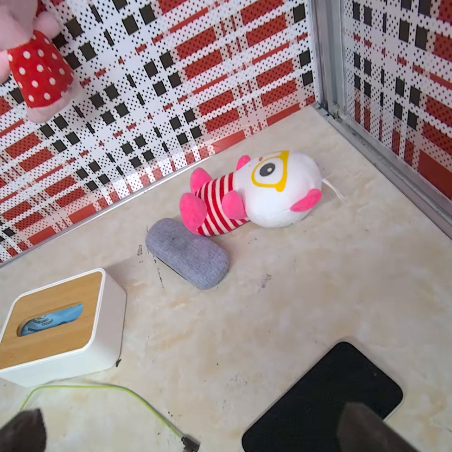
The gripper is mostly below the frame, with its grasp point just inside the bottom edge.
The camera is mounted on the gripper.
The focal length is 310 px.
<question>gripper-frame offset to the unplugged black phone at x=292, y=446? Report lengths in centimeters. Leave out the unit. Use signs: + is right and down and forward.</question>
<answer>[+9.5, +18.8, +12.4]</answer>
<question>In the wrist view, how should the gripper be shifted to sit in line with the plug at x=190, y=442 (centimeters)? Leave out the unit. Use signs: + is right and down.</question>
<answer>[+0.0, +22.3]</answer>
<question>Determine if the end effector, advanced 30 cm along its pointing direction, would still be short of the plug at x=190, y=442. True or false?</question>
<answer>False.</answer>
